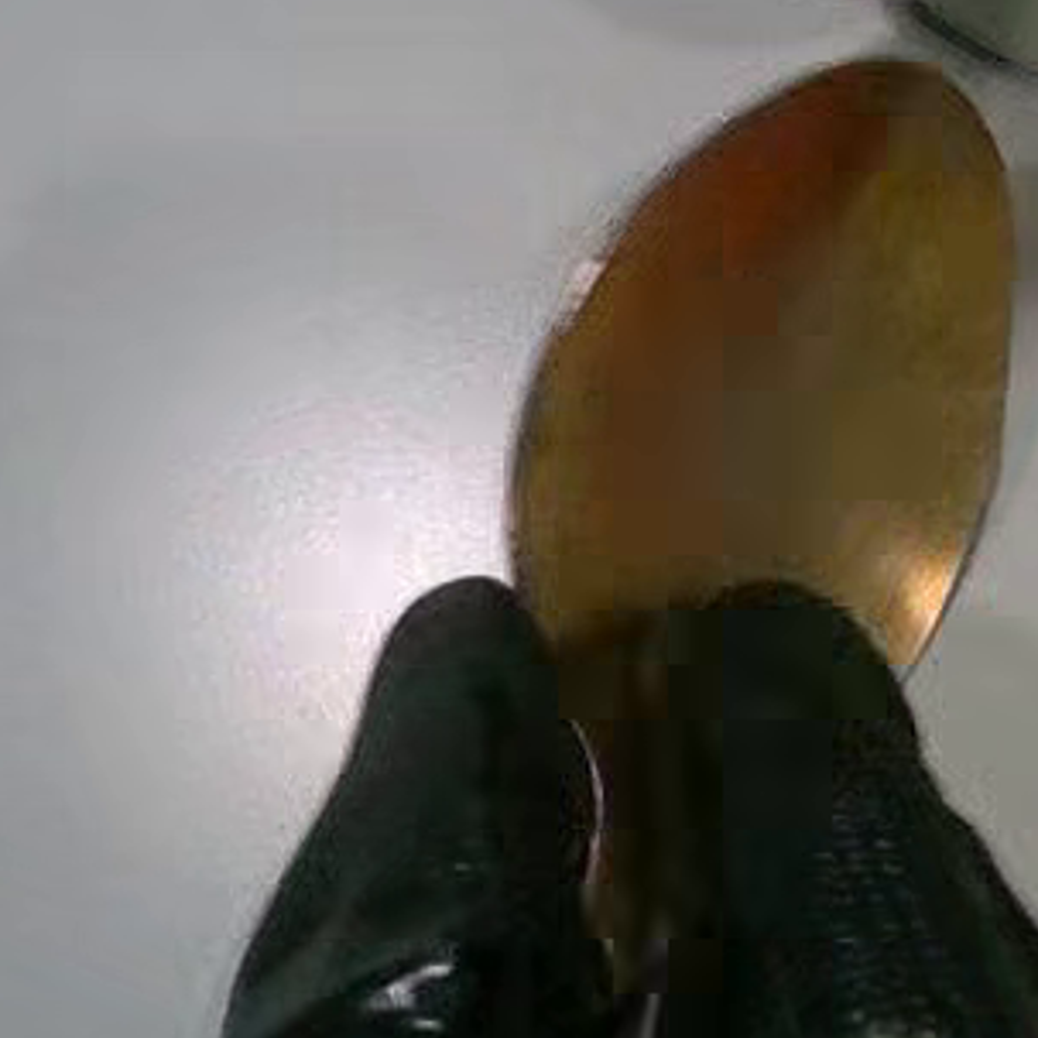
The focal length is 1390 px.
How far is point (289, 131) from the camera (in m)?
0.152
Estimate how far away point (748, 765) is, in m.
0.076
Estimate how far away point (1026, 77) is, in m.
0.146
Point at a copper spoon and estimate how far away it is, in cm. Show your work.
Position in the image: (782, 385)
Endpoints: (570, 319), (922, 649)
Size in the image = √((922 - 570)² + (649 - 319)²) = 482 px
True size ≈ 4.1 cm
Depth = focal length × true size / size in the image = 1390 × 4.1 / 482 = 11.8 cm
